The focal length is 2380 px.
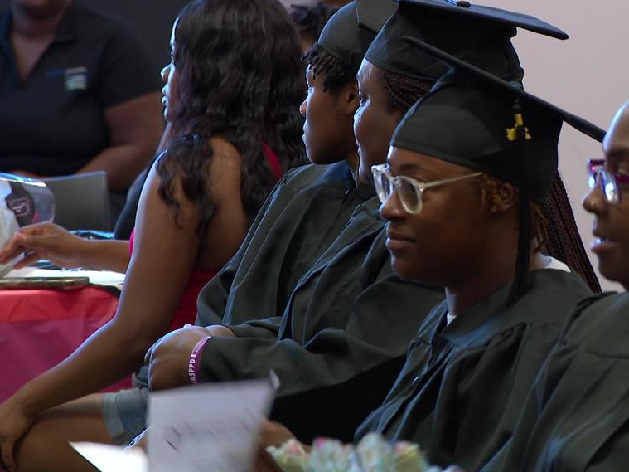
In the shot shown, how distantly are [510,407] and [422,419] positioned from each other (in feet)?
0.90

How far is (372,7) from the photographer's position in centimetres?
503

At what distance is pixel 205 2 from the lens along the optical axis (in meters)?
6.08

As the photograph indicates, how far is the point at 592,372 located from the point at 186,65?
9.97ft

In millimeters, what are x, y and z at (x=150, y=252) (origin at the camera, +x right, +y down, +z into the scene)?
(-385, 39, 5581)

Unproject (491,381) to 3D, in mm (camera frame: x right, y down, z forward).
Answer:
(266, 219, 3571)

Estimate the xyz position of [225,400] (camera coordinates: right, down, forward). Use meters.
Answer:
(-0.10, 0.18, 2.61)

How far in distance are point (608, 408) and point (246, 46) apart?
3092 mm

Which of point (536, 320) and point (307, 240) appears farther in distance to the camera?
point (307, 240)

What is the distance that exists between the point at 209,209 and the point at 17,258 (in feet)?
3.31

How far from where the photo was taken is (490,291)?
3.81 metres

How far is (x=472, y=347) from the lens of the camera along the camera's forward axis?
3651 millimetres

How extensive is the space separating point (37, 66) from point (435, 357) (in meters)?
6.90

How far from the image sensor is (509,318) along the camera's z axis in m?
3.64

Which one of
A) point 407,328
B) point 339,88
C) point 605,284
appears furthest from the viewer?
point 605,284

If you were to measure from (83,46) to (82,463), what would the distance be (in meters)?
5.27

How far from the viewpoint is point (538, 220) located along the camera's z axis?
12.6 ft

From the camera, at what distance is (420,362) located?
154 inches

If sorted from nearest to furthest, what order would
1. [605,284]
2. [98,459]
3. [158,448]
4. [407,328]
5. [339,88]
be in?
[158,448]
[98,459]
[407,328]
[339,88]
[605,284]

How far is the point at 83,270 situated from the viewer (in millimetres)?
7045

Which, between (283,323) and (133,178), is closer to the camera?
(283,323)

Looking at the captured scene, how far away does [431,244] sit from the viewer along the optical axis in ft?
12.2

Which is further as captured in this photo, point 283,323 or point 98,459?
point 283,323
